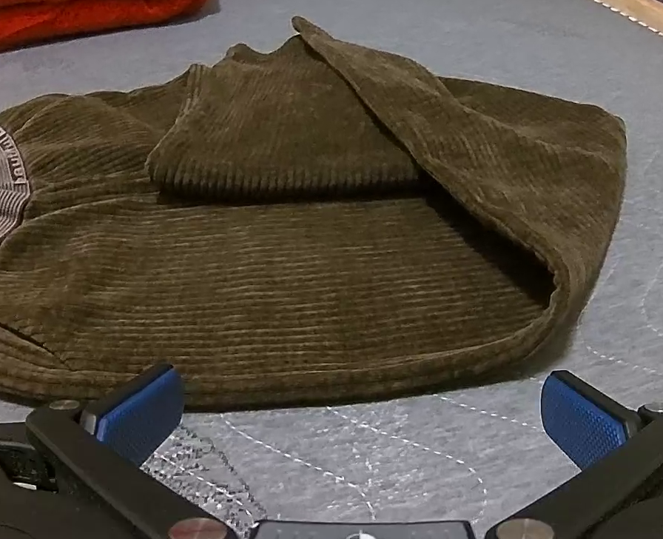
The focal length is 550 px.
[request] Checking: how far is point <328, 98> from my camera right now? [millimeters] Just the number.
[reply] 449
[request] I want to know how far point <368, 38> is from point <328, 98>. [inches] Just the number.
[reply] 12.8
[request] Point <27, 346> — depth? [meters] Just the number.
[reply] 0.272
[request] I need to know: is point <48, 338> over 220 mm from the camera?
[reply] yes
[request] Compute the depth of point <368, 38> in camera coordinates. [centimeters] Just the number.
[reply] 71.7
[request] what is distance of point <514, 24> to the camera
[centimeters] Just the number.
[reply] 80.0
